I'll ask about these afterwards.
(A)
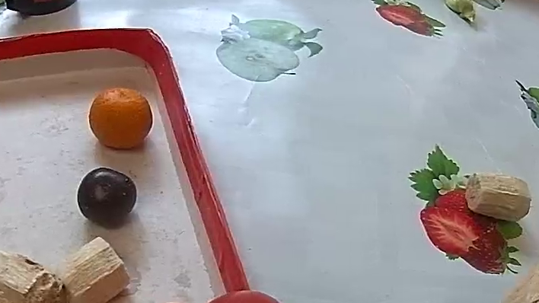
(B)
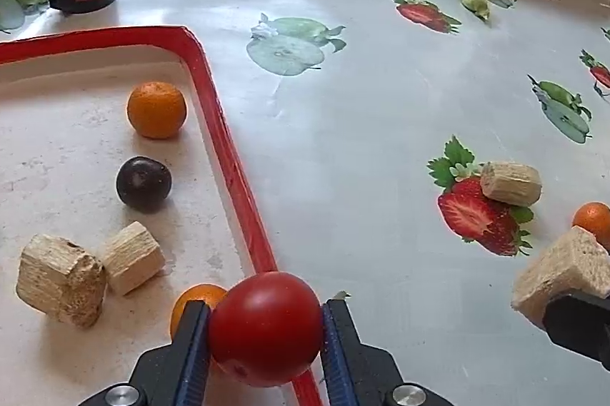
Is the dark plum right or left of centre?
Left.

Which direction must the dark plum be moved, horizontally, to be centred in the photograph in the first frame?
Right.

